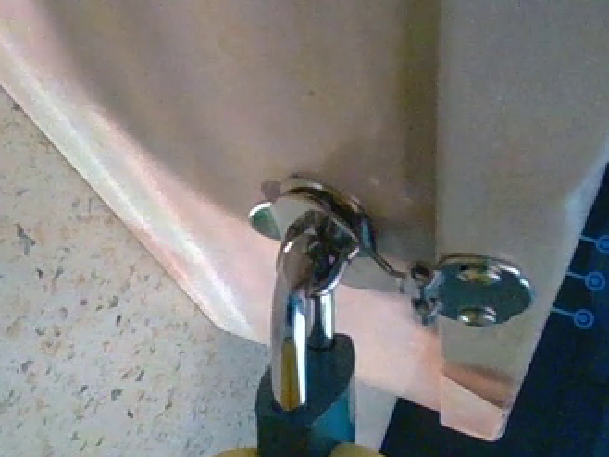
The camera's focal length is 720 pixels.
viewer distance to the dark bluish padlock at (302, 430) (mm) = 83
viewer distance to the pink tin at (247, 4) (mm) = 70
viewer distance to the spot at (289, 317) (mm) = 86
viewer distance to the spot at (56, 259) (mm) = 134
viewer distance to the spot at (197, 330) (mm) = 202
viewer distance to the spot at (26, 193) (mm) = 121
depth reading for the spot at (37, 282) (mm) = 131
